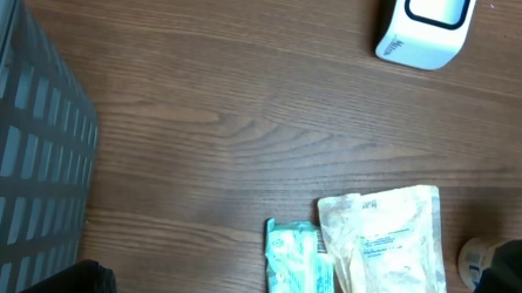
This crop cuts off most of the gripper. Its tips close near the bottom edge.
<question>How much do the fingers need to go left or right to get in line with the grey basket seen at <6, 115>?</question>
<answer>Estimate: 13.8 cm left.</answer>
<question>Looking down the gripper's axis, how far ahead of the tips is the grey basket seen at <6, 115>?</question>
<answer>Approximately 10.1 cm.</answer>
